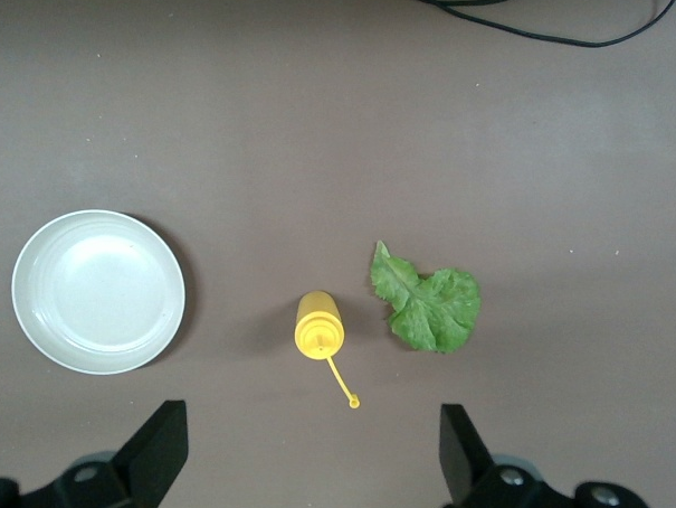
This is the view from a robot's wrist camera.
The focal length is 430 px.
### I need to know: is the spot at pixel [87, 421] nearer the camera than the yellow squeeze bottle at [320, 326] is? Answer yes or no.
no

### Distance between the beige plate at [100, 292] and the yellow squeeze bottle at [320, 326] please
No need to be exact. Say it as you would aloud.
three hundred four millimetres

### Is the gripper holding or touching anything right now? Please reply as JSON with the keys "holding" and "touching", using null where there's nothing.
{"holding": null, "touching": null}

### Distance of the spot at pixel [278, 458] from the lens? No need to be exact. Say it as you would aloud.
five hundred seventy-one millimetres

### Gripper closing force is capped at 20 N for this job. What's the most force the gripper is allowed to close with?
20 N

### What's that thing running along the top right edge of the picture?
It's a thin black cable.

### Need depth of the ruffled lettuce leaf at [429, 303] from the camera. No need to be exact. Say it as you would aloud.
five hundred forty-nine millimetres

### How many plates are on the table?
Just one plate

